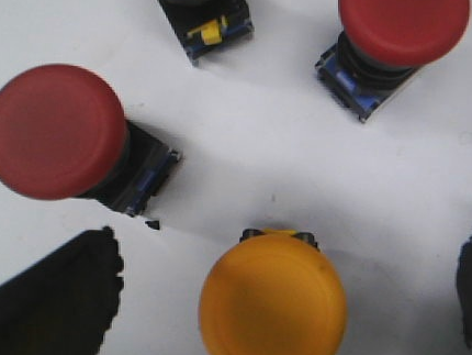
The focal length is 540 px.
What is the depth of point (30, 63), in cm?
23.0
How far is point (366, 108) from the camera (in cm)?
20.7
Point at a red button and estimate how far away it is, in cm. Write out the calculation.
Pixel: (55, 130)
Opposite edges: (54, 65), (54, 198)
Size in the image = 198 − 65 = 133 px
Physical size ≈ 3.7 cm
Depth = focal length × physical size / size in the image = 540 × 3.7 / 133 = 15.0 cm
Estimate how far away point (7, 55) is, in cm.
23.0
